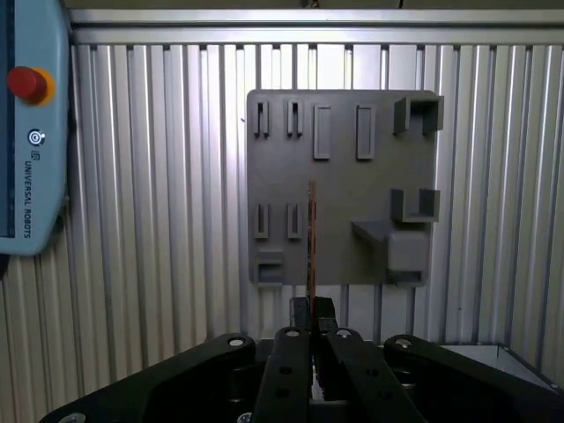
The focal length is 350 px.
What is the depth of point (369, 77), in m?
0.380
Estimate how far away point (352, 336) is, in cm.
12.2
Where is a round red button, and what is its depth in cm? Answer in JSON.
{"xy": [26, 83], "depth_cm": 32.0}
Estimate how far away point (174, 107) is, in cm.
38.3
